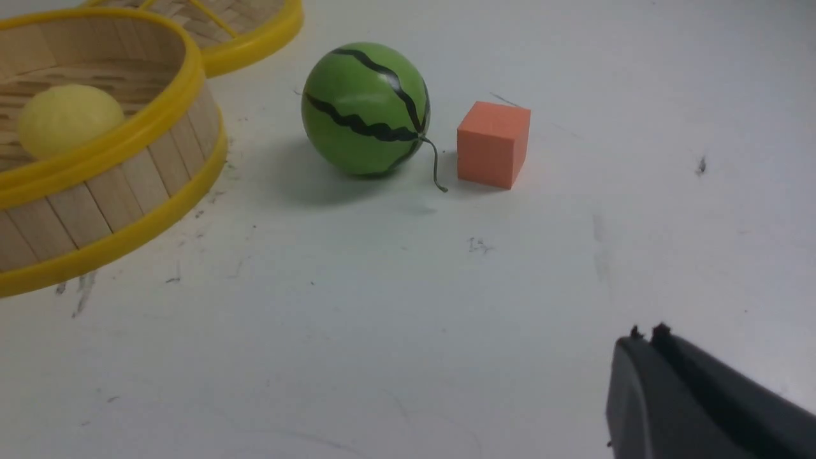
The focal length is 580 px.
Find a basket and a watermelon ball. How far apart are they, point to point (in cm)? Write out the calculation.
Basket: pixel (94, 199), depth: about 29.7 cm
Watermelon ball: pixel (366, 101), depth: about 31.5 cm
Gap across the image: about 14.8 cm
Depth gap = 31.5 - 29.7 = 1.8 cm
Straight-line distance = sqrt(gap across the image^2 + depth gap^2) = sqrt(14.8^2 + 1.8^2) = 14.9 cm
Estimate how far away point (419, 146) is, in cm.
35.1
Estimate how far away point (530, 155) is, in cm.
37.2
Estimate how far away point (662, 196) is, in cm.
33.3
